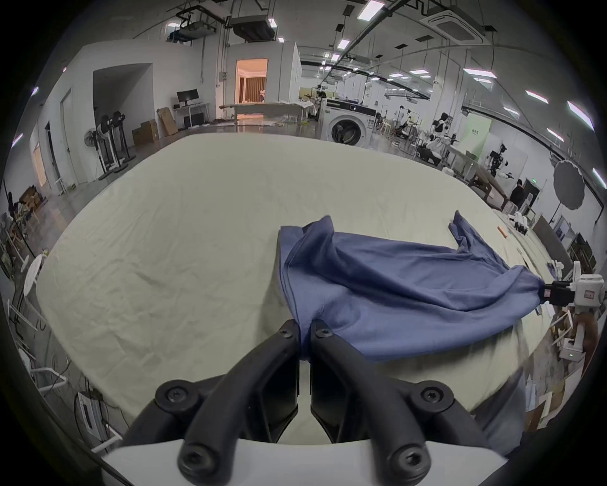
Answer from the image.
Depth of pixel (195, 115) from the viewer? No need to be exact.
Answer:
~393cm
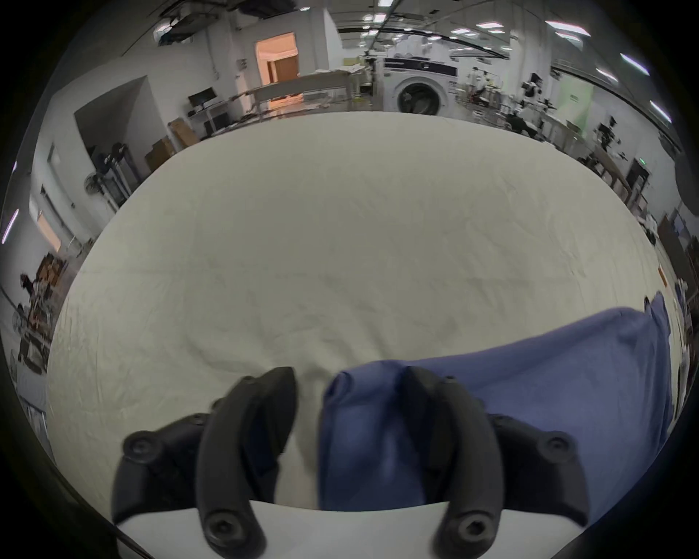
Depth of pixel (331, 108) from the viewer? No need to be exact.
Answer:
~336cm
